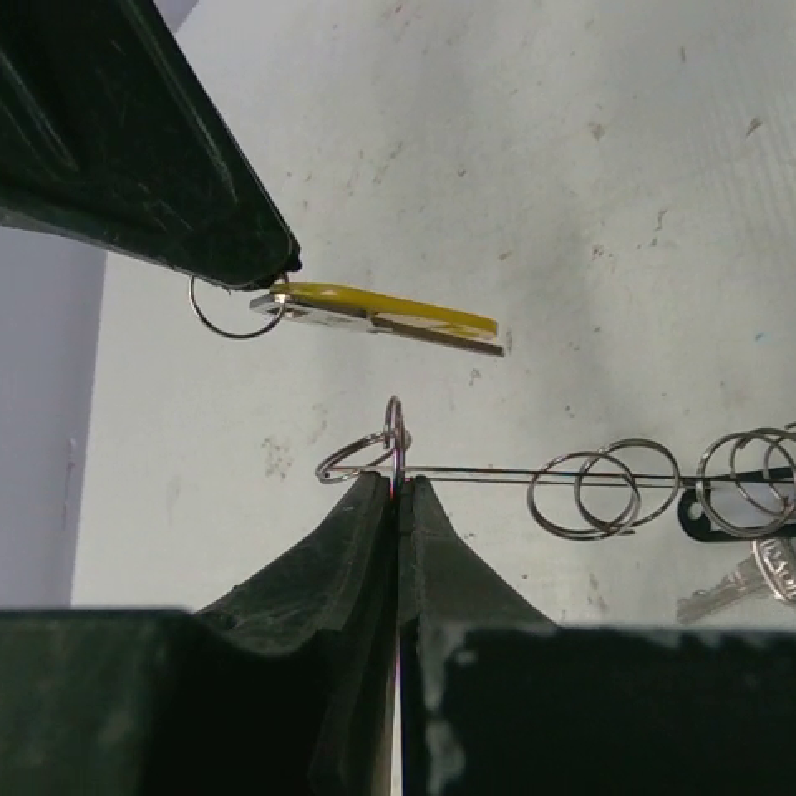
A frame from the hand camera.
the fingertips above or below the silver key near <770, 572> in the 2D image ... Above
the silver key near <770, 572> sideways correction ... Right: 11 cm
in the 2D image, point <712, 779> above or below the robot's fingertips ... Below
